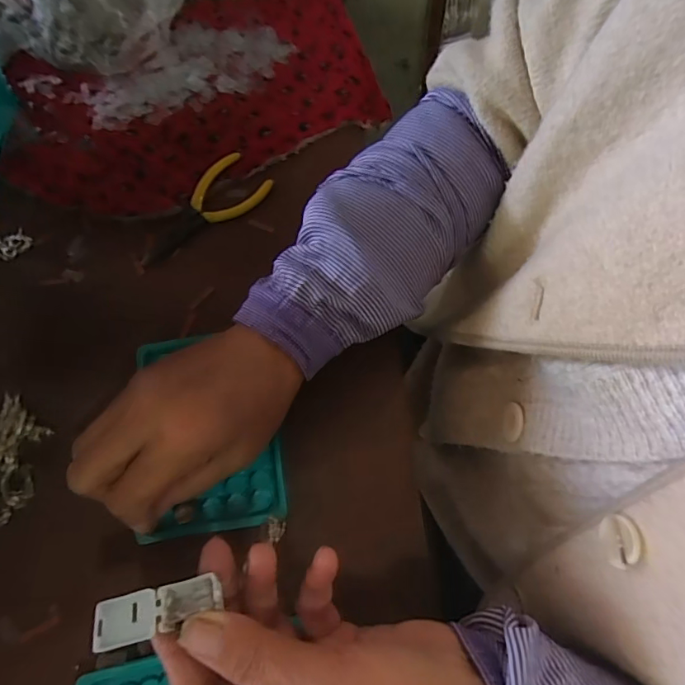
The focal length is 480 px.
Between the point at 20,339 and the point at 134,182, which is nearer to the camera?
the point at 20,339

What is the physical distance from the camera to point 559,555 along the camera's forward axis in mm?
252

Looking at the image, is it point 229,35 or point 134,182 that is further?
point 229,35

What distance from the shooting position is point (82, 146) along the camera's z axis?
1.413 ft

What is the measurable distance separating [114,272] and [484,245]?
0.285 m

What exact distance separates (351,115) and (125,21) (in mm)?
236

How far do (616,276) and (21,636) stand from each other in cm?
37.4

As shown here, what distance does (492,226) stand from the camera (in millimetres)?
323

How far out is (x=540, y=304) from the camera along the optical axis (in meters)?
0.251

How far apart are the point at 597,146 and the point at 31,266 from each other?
1.333 feet

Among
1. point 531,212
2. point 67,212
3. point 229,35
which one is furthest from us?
point 229,35

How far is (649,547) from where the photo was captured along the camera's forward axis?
20.2 cm

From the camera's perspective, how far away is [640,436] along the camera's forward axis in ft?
0.712

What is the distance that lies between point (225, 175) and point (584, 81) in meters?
0.285

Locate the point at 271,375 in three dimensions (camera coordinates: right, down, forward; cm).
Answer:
(-4.1, 1.9, 27.7)

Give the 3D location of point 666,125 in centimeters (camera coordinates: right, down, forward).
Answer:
(13.6, -9.1, 20.2)

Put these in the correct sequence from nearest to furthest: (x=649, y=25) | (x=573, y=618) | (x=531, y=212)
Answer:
(x=649, y=25) < (x=573, y=618) < (x=531, y=212)

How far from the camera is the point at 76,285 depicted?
1.255 ft

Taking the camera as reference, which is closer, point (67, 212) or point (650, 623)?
point (650, 623)

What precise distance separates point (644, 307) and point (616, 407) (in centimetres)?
5.0

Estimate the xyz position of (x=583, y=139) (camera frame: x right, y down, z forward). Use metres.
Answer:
(0.118, -0.099, 0.235)

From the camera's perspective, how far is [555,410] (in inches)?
10.71

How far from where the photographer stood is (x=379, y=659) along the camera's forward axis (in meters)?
0.192
